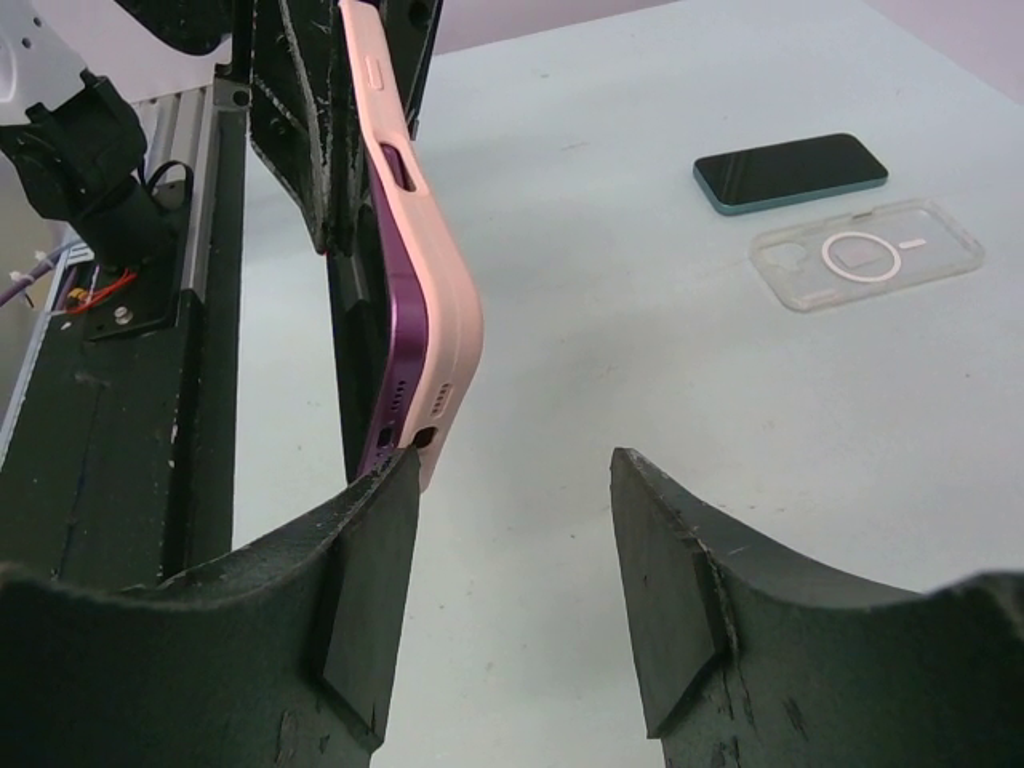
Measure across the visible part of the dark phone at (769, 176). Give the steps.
Real span ≈ 14.8 cm
Endpoints: (705, 188), (873, 158)
Apparent span = sqrt((873 - 705)^2 + (188 - 158)^2) = 171 px
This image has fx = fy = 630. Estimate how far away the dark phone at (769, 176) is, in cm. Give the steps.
Distance = focal length * real span / apparent span = 630 * 14.8 / 171 = 54.5 cm
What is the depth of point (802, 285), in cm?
44.8
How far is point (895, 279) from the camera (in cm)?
44.3
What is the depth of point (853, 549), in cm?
33.1
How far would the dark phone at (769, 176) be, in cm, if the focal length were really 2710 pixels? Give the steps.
Distance = focal length * real span / apparent span = 2710 * 14.8 / 171 = 234.5 cm
